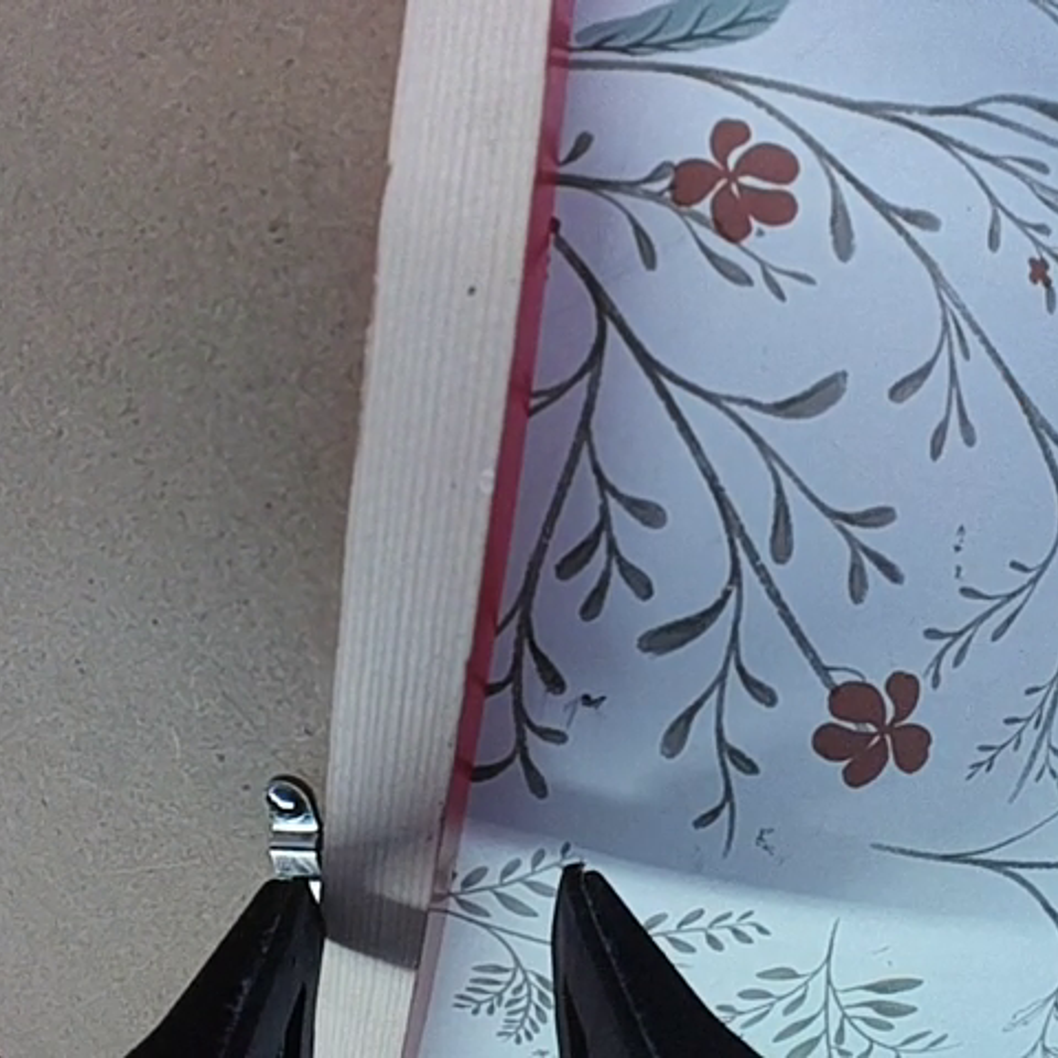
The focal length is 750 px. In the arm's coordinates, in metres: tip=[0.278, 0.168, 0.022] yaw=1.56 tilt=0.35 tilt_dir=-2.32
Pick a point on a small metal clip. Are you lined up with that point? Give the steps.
Small metal clip: pixel (294, 816)
Going straight down, the gripper lands at: (450, 865)
Gap right in the picture ≈ -0.026 m
Gap up in the picture ≈ 0.002 m
Picture right, in the arm's axes = (cos(yaw), sin(yaw)) = (cos(1.56), sin(1.56)) = (0.011, 1.000)
Picture up, in the arm's axes = (-sin(yaw), cos(yaw)) = (-1.000, 0.011)
Move = gap right × picture right + gap up × picture up = -0.026 × (0.011, 1.000) + 0.002 × (-1.000, 0.011) = (-0.002, -0.026) m
New position = tip + move = (0.278, 0.168) + (-0.002, -0.026) = (0.276, 0.142) m
Length of the move = √((-0.002)² + (-0.026)²) = 0.026 m
Lined up (within 0.02 m)? 0.026 ≥ 0.02, so no
